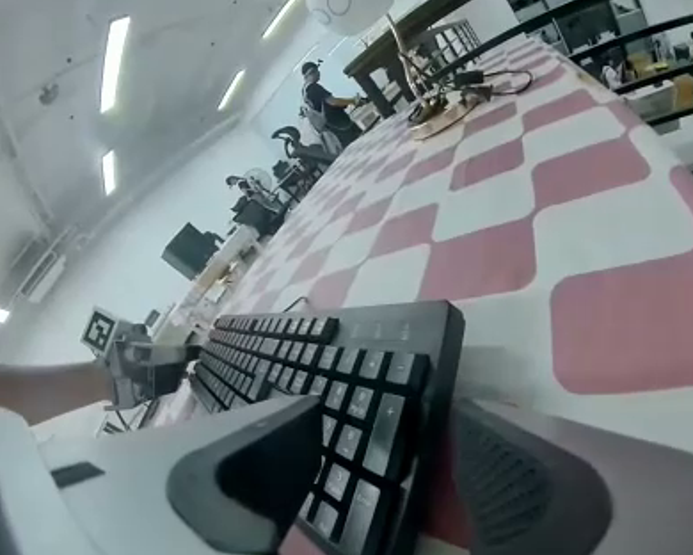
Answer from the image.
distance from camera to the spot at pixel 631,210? About 103 mm from the camera.
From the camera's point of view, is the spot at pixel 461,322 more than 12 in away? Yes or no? no
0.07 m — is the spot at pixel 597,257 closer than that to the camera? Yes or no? no
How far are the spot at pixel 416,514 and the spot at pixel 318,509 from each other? Roughly 47 mm.
